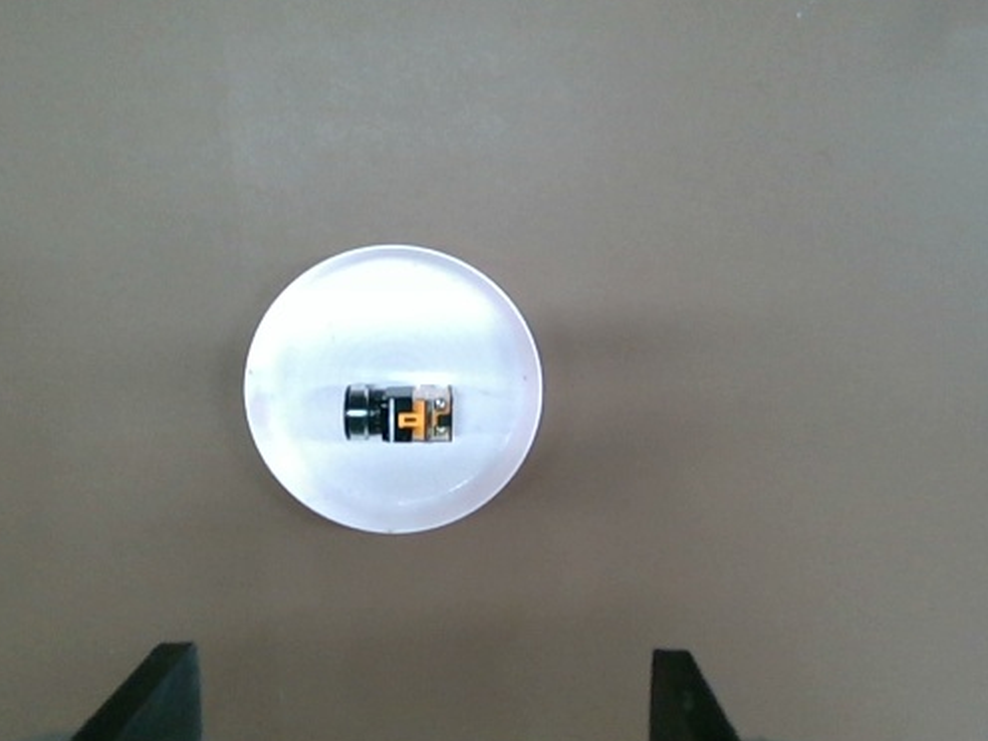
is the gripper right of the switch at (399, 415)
yep
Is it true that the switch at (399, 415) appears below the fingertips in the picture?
nope
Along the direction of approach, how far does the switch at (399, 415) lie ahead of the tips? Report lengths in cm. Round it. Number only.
31
